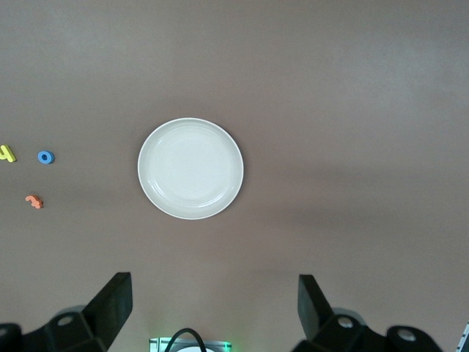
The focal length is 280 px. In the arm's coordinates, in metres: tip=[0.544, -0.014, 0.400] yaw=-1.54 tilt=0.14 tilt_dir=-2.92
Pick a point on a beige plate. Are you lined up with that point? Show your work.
Beige plate: pixel (191, 168)
Going straight down, the gripper lands at: (222, 156)
Gap right in the image: about -0.062 m
Gap up in the image: about -0.023 m
Image right, in the arm's axes = (cos(yaw), sin(yaw)) = (cos(-1.54), sin(-1.54)) = (0.031, -1.000)
Image up, in the arm's axes = (-sin(yaw), cos(yaw)) = (1.000, 0.031)
Move = gap right * image right + gap up * image up = -0.062 * (0.031, -1.000) + (-0.023) * (1.000, 0.031) = (-0.025, 0.061) m
Goal = tip + move = (0.544, -0.014) + (-0.025, 0.061) = (0.519, 0.047) m
Length of the move = sqrt((-0.025)^2 + 0.061^2) = 0.066 m
Lined up (within 0.02 m)? 0.066 >= 0.02, so no
